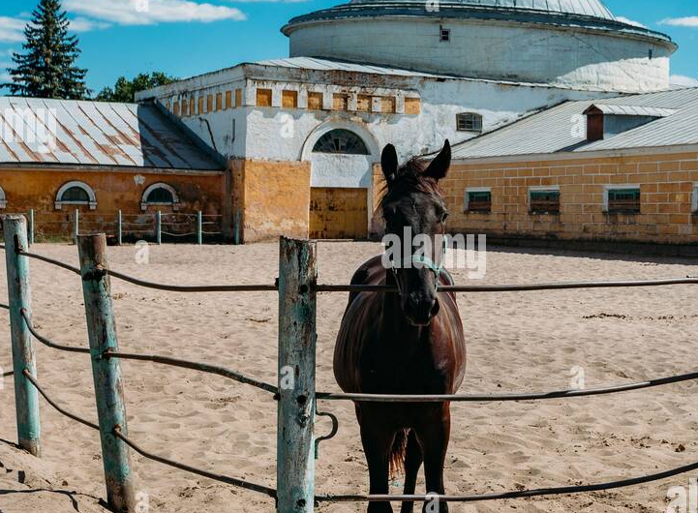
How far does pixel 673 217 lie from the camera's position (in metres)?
22.4

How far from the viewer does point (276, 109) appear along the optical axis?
30207 millimetres

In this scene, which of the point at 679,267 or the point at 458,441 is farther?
the point at 679,267

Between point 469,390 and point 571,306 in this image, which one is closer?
point 469,390

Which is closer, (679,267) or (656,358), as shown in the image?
(656,358)

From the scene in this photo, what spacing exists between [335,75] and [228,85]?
348cm

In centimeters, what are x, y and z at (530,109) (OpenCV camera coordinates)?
(686, -556, 3474)

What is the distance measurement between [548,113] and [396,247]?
101ft

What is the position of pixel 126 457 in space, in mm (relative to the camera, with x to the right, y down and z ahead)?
(-1255, 1140, 5311)

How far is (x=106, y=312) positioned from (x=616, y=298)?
11376 millimetres

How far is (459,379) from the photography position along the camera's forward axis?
5.02 m

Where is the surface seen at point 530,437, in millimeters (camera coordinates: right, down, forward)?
(1395, 1401, 6974)

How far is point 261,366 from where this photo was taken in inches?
380

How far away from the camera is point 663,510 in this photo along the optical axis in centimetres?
549

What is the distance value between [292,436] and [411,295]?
2.59 feet

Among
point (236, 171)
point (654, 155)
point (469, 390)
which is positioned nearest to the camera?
point (469, 390)

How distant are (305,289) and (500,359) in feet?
20.7

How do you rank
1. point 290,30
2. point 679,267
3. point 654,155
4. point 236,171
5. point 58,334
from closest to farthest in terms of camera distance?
point 58,334, point 679,267, point 654,155, point 236,171, point 290,30

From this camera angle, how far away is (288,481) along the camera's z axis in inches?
155

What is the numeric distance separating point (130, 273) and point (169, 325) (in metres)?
7.93

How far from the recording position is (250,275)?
19.6 m

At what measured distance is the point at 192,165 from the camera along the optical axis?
30.9 m

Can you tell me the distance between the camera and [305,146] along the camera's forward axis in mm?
30782
